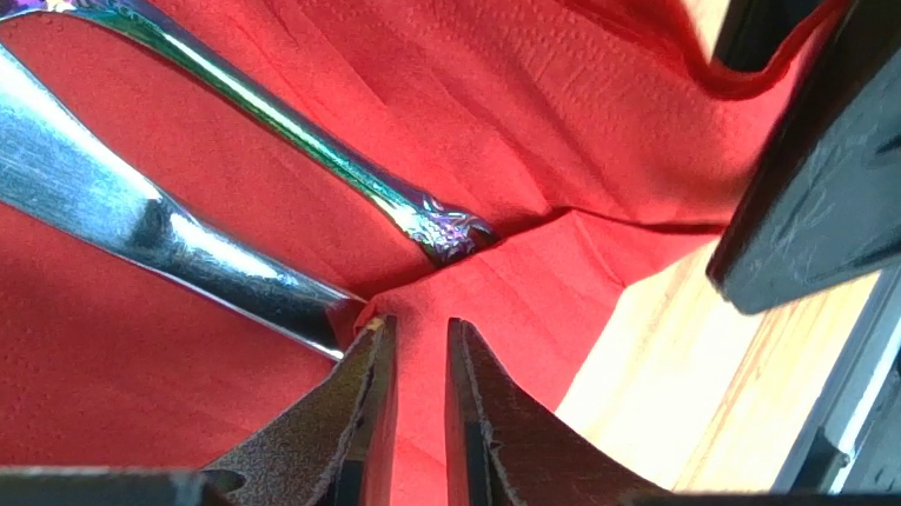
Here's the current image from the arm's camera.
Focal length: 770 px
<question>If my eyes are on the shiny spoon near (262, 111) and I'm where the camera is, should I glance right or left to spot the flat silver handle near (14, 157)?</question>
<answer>left</answer>
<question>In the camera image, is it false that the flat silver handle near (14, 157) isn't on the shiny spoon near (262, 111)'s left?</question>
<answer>yes</answer>
